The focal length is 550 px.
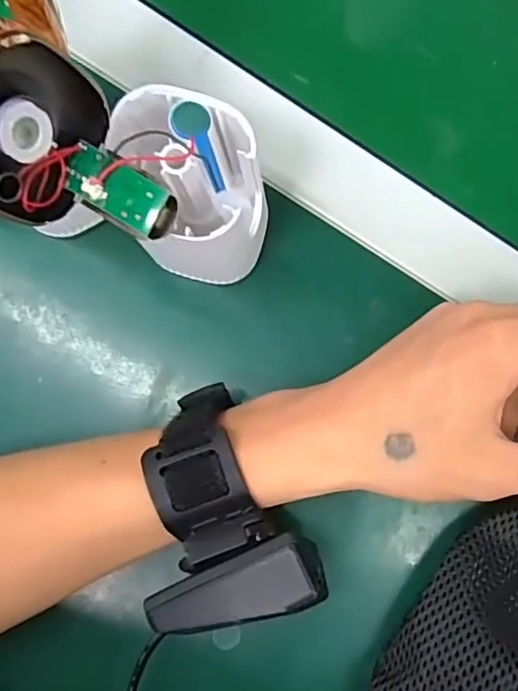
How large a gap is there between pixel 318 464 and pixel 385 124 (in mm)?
188

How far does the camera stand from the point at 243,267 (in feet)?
0.935

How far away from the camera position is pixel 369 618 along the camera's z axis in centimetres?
25.3

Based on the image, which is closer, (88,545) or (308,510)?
(88,545)

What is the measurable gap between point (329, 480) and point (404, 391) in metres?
0.047

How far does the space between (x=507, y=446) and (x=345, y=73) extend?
219 millimetres

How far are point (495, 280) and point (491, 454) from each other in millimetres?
111

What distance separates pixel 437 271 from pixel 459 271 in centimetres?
1.1

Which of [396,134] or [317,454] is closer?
[317,454]

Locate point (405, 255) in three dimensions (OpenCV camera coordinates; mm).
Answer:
(77, -45, 284)

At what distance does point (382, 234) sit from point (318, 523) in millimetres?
151

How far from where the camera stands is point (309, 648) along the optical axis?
255mm

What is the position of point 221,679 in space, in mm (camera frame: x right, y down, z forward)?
(-18, 163, 259)

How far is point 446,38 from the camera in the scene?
318mm

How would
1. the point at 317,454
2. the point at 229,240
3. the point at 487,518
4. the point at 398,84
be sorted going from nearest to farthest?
the point at 317,454 < the point at 487,518 < the point at 229,240 < the point at 398,84

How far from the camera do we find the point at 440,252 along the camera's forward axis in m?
0.284

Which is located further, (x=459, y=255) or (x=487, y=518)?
(x=459, y=255)

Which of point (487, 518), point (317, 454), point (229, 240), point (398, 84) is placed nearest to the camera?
point (317, 454)

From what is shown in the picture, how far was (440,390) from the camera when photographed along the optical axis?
20.1 centimetres

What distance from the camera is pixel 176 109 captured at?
0.235 m

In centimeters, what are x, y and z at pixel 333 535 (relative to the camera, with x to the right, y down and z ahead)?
(3.8, 9.4, 26.3)

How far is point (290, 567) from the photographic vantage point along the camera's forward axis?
0.699 ft

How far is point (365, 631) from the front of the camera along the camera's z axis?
0.826 ft
